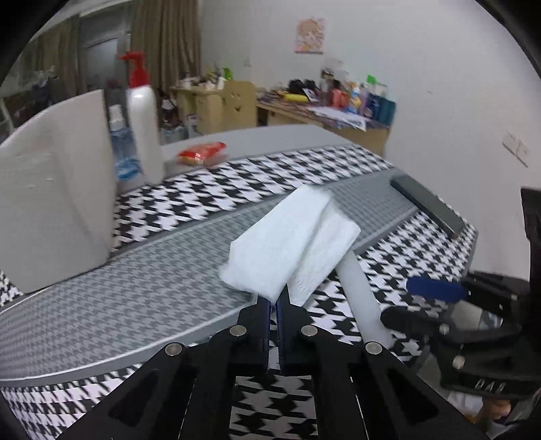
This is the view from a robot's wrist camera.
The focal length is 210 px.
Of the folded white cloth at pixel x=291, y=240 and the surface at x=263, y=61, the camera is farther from the surface at x=263, y=61.
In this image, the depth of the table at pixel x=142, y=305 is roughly 0.140m.
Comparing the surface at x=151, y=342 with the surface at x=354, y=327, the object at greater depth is the surface at x=354, y=327.
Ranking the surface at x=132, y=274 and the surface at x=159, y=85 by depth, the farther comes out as the surface at x=159, y=85.
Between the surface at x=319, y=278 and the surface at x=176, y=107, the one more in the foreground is the surface at x=319, y=278.
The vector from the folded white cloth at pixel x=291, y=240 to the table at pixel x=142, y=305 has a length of 0.130m.
